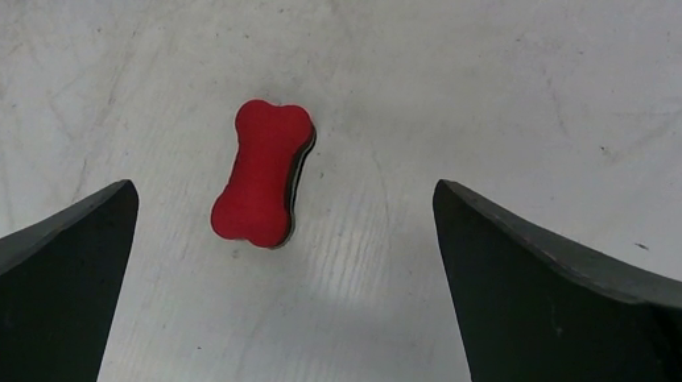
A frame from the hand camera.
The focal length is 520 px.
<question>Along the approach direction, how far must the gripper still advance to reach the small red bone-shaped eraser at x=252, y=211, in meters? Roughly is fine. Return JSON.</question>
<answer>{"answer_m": 0.05}</answer>
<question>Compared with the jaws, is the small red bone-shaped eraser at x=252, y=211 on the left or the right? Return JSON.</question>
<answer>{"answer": "left"}</answer>
